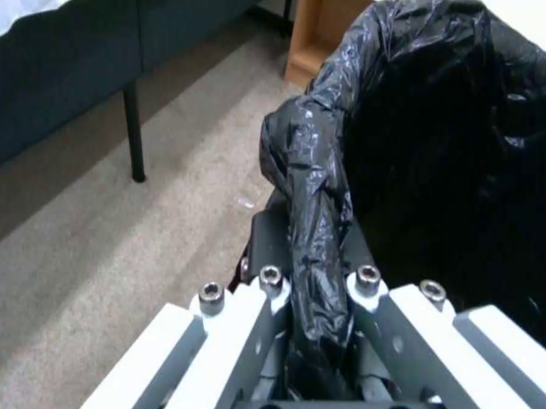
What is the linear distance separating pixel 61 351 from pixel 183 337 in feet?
1.560

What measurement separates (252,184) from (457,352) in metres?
0.669

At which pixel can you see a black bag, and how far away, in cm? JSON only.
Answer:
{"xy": [322, 171], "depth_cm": 10.4}

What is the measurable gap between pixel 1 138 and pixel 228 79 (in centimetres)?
73.1

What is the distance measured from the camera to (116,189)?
625mm

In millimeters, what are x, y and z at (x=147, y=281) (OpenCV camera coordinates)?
(-222, 103, 520)

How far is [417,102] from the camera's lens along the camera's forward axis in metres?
0.171

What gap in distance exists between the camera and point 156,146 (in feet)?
2.394

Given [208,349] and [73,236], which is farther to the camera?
[73,236]

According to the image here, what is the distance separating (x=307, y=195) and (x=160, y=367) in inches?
2.27

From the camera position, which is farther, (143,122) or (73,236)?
(143,122)

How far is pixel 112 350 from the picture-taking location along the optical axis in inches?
17.48

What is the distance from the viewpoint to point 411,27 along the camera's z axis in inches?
5.78

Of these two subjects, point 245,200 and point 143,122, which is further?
point 143,122

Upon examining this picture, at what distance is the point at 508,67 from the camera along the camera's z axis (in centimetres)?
16.2

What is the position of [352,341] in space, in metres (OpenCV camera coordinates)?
(0.024, 0.031, 0.089)

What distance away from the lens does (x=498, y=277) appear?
21.2 cm

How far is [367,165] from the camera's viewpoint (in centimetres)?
18.5
